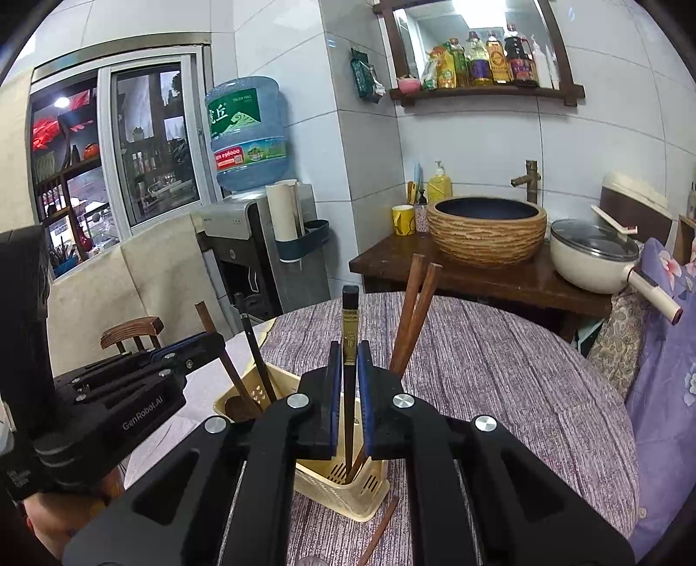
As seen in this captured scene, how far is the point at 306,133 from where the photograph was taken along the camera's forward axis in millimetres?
793

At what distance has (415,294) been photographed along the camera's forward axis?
0.16 metres

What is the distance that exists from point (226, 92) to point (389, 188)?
0.69m

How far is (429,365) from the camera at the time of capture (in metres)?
0.40

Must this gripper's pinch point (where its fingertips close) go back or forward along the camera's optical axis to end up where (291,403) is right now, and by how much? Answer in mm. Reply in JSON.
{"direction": "back", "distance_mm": 55}

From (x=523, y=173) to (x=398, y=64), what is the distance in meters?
0.66

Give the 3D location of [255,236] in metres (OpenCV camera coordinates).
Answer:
(-0.270, -0.129, 0.739)

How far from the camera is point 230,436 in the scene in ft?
0.20

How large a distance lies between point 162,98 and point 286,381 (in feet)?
3.76

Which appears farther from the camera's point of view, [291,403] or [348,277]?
[348,277]

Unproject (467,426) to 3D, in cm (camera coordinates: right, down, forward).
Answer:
(3.3, 4.1, 6.2)

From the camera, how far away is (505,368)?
1.174 feet

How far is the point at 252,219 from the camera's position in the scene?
2.353ft

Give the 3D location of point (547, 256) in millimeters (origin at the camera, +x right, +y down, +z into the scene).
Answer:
(615, -75, 658)

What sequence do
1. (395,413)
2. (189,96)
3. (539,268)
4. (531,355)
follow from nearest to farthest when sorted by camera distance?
(395,413) < (531,355) < (539,268) < (189,96)

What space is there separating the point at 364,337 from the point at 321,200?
563 mm

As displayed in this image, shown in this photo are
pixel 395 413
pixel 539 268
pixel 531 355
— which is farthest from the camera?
pixel 539 268

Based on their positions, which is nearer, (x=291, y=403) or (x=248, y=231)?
(x=291, y=403)

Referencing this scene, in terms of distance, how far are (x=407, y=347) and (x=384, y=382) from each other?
0.08 m

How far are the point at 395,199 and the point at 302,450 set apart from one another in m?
1.06

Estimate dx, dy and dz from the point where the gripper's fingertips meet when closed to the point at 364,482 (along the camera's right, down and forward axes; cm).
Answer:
(1.0, 10.1, 1.6)

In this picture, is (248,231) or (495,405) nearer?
(495,405)

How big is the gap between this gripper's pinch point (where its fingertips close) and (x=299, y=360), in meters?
0.34

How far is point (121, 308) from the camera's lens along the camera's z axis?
66.5 cm

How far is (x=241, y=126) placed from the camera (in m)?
0.66

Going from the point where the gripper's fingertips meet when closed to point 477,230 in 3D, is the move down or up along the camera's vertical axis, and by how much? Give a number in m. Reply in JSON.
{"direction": "up", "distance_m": 0.159}

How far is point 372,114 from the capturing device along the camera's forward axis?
2.709 ft
